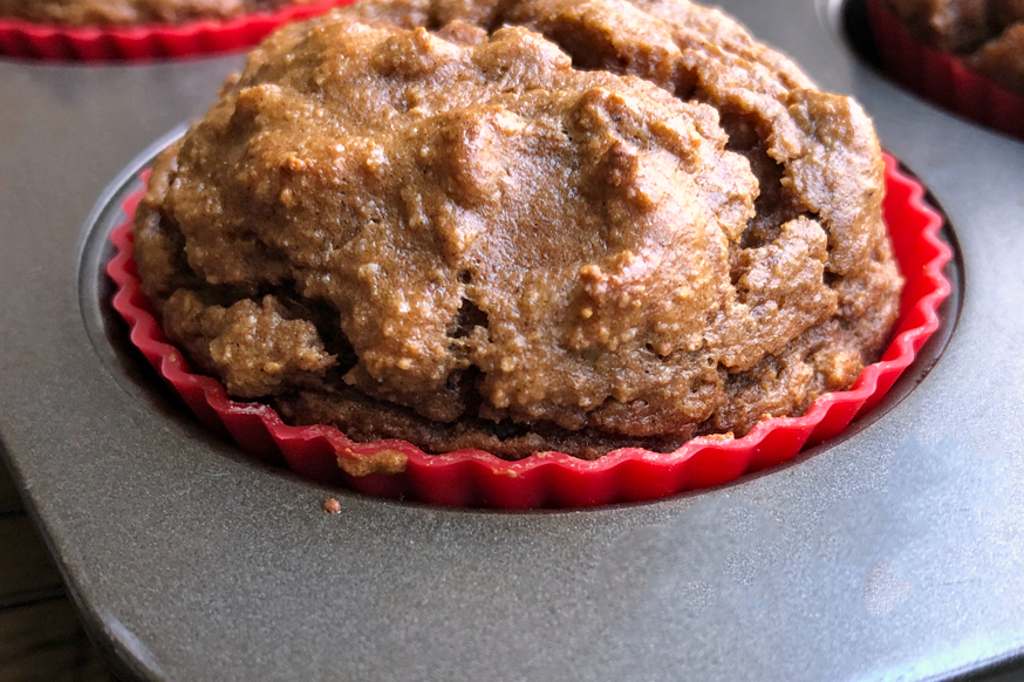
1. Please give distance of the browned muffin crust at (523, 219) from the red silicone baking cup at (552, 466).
2.1 centimetres
